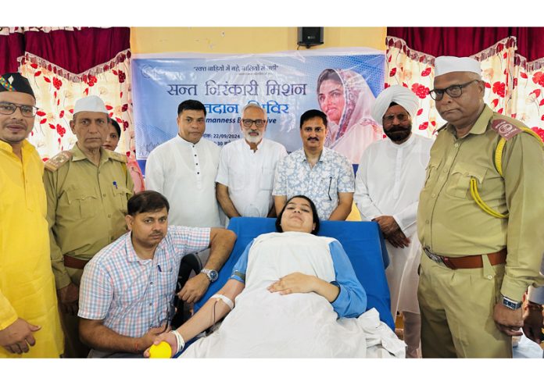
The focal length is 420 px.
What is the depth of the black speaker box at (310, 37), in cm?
402.0
